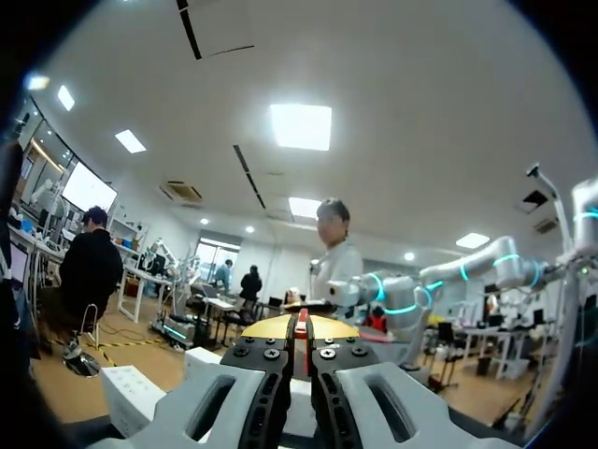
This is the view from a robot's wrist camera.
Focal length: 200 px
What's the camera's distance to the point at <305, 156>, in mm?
The depth is 2309 mm.
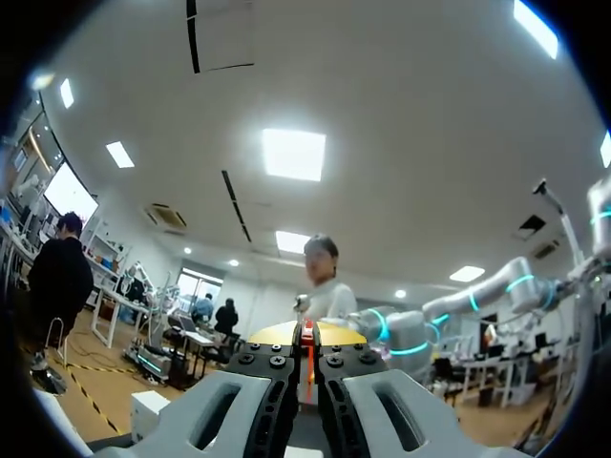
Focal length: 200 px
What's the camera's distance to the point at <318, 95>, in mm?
The depth is 1345 mm.
